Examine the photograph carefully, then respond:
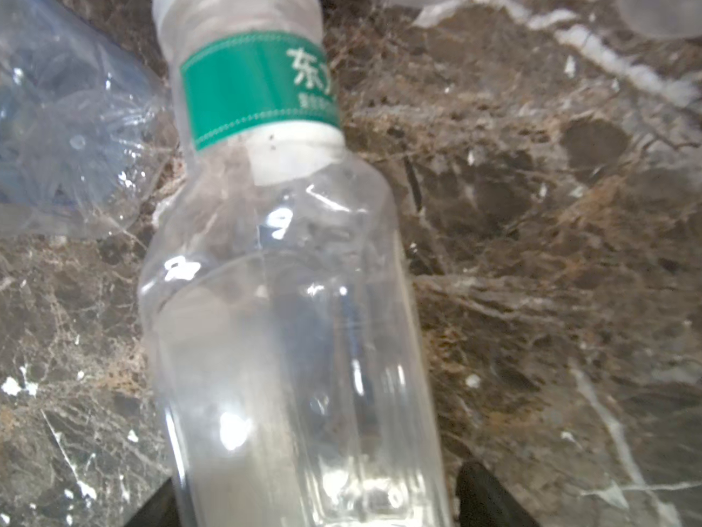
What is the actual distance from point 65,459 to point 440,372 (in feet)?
0.52

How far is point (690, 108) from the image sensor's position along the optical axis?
0.329 feet

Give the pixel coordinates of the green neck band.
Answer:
(262, 89)

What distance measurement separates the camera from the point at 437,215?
11.3 centimetres

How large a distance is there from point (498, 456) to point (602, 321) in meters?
0.05

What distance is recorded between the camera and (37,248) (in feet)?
0.48

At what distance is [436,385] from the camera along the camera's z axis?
0.371 feet

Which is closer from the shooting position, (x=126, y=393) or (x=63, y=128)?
(x=63, y=128)

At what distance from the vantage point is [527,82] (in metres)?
0.11

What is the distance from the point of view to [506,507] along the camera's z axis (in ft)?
0.24

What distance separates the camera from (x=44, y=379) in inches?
5.79

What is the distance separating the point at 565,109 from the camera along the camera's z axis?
0.349 ft

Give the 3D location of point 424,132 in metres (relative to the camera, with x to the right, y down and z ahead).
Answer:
(0.022, -0.037, 0.114)

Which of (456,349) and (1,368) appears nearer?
(456,349)

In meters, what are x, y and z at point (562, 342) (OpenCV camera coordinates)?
(0.060, 0.021, 0.106)

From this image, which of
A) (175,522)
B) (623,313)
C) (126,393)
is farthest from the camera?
(126,393)

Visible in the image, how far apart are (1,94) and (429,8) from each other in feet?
0.38
